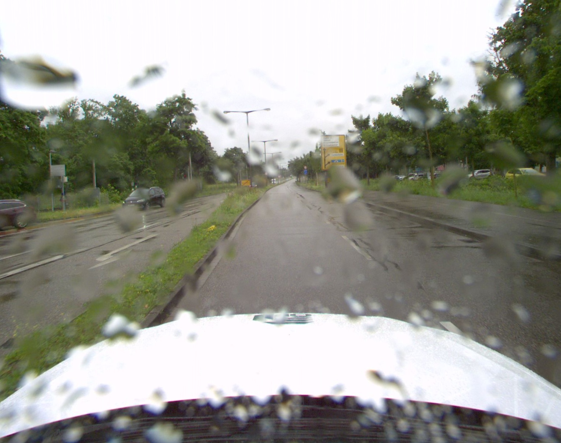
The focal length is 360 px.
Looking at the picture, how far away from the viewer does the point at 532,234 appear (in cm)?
787

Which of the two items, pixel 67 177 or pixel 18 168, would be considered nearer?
pixel 67 177

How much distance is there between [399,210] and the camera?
594 inches

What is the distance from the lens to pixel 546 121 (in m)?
22.4

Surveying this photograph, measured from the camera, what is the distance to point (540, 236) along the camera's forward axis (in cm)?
772

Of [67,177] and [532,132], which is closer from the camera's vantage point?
[532,132]

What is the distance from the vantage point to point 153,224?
14.1 m

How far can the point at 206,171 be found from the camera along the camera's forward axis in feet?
218

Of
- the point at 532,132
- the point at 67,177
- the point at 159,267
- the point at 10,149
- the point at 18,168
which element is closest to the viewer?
the point at 159,267

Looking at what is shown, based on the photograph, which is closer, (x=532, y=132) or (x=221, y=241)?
(x=221, y=241)

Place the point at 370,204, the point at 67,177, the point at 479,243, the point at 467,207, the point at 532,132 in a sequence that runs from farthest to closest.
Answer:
the point at 67,177
the point at 532,132
the point at 370,204
the point at 467,207
the point at 479,243

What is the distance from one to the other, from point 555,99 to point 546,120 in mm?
2846

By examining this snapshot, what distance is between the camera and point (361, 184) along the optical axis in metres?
46.0

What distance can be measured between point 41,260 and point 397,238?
8220 mm

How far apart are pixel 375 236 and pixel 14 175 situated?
37831mm

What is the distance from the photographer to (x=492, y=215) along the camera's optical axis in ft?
37.1

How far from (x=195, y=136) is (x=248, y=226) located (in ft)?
106

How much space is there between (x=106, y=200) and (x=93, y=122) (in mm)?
41614

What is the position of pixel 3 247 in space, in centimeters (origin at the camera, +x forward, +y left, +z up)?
(1092, 845, -73)

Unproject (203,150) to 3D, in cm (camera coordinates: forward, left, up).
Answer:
(5193, 1144, 1052)

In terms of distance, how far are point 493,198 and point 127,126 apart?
6473 cm

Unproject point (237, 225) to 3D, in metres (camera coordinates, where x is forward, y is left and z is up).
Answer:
(12.19, 1.50, -0.08)

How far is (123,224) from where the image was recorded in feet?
50.7
